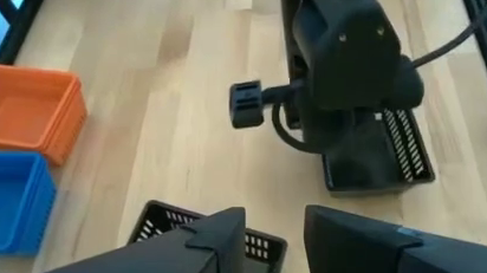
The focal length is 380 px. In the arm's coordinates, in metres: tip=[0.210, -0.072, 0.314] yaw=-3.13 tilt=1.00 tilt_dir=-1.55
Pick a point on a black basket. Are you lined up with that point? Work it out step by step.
Black basket: at (163, 216)
Spot straight below the gripper: below the image
Error right in the image: about -0.092 m
Error up in the image: about 0.152 m
Image right, in the arm's axes = (cos(yaw), sin(yaw)) = (cos(-3.13), sin(-3.13)) = (-1.000, -0.012)
Image up, in the arm's axes = (-sin(yaw), cos(yaw)) = (0.012, -1.000)
Move = error right * image right + error up * image up = -0.092 * (-1.000, -0.012) + 0.152 * (0.012, -1.000) = (0.094, -0.151) m
Goal = tip + move = (0.210, -0.072) + (0.094, -0.151) = (0.304, -0.223) m
Length of the move = sqrt(0.094^2 + (-0.151)^2) = 0.178 m
Lined up (within 0.02 m)? 0.178 >= 0.02, so no
